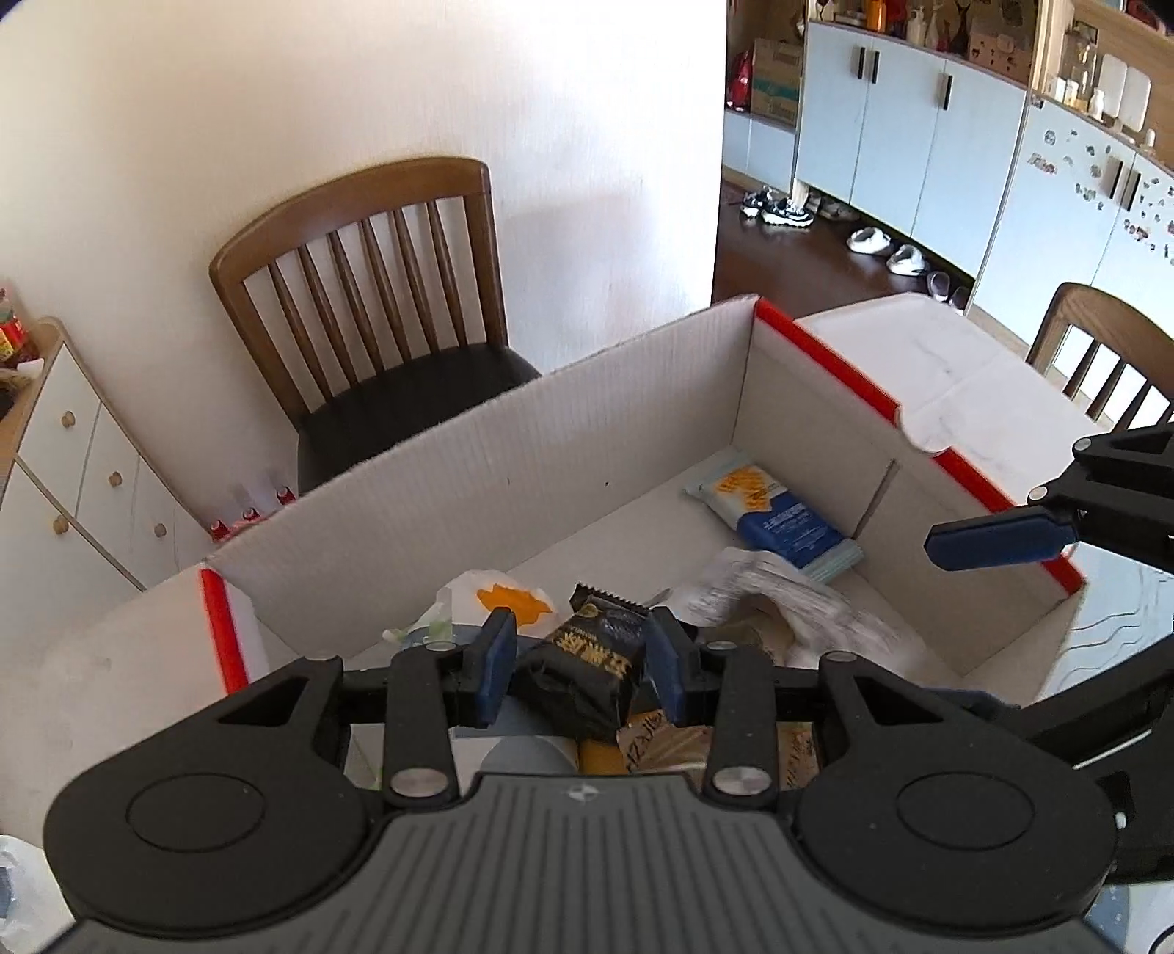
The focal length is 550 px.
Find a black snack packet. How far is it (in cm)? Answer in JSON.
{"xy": [580, 677], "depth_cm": 18.1}
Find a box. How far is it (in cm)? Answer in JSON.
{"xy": [776, 78], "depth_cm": 183.8}
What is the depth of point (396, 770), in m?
0.062
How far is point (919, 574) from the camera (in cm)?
23.1
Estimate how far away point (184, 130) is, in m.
0.490
